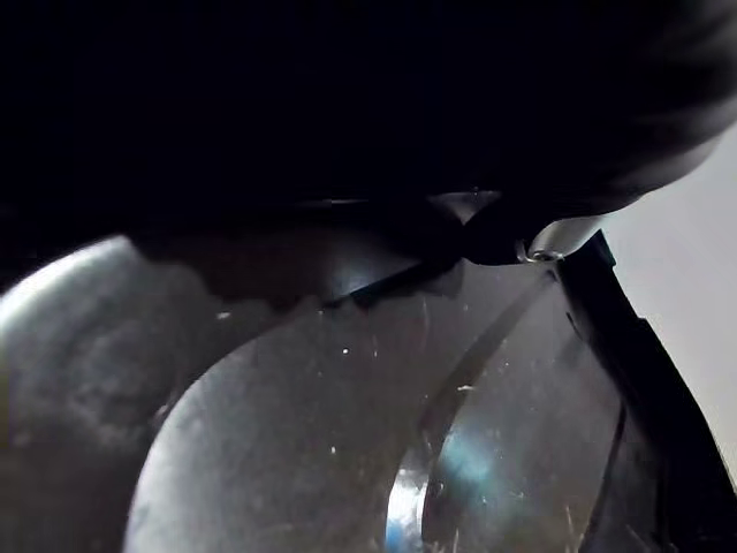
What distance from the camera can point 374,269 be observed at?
0.326 ft

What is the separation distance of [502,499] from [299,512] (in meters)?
0.076

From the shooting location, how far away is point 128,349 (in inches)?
2.76

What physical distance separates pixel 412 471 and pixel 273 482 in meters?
0.040

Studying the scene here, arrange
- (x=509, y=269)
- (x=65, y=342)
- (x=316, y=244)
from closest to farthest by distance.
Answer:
(x=65, y=342) → (x=316, y=244) → (x=509, y=269)

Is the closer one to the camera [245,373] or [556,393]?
[245,373]

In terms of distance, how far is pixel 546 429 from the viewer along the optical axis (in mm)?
147

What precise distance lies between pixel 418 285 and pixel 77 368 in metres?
0.084

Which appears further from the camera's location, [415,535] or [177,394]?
[415,535]

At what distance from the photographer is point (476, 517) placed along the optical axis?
0.362ft

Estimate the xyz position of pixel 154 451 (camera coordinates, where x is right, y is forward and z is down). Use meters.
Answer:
(-0.041, 0.065, 0.030)

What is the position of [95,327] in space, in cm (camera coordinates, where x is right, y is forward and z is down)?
(-5.6, 7.0, 0.8)

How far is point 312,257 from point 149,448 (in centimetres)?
5.1

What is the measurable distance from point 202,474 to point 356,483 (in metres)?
0.034

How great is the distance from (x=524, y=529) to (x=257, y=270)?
0.407 feet

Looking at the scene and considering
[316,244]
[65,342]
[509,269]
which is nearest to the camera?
[65,342]

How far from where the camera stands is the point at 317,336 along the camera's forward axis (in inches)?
3.26

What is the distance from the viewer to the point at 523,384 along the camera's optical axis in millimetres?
146

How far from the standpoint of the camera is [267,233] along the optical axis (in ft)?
0.272

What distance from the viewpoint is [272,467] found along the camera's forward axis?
0.236 ft

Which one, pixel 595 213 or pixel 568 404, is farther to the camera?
pixel 568 404

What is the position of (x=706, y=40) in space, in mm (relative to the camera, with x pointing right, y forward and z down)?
(54, 56, -40)

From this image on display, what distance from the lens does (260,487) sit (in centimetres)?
7.1
